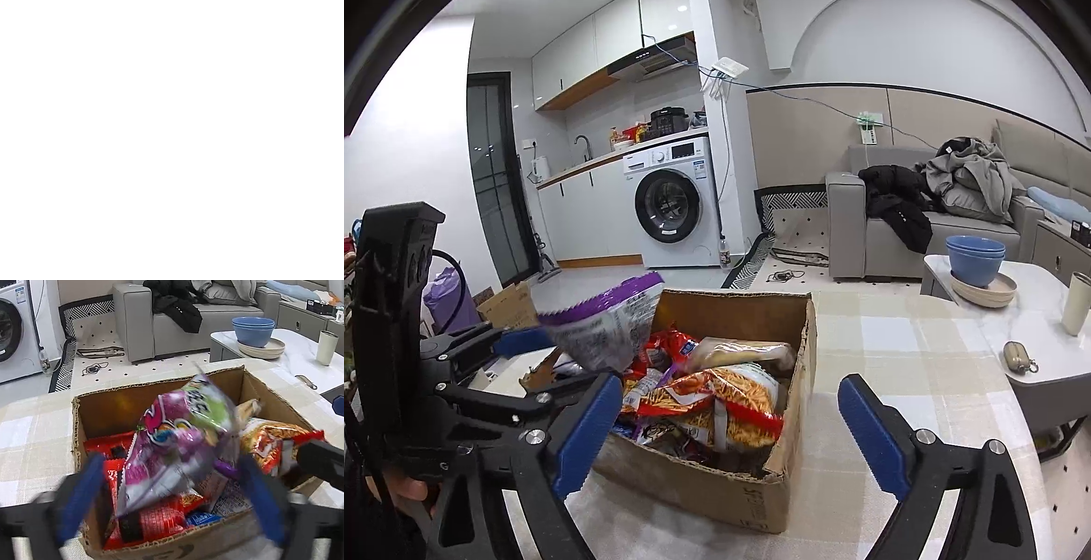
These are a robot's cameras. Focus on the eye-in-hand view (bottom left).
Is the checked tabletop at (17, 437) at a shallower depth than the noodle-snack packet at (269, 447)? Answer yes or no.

No.

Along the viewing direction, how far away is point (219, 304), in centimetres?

165.1 centimetres.

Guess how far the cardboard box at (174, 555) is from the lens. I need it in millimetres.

136 millimetres.

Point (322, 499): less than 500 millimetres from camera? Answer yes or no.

Yes.

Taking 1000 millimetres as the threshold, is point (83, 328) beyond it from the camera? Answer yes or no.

Yes.

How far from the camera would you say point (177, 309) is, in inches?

51.9 inches.

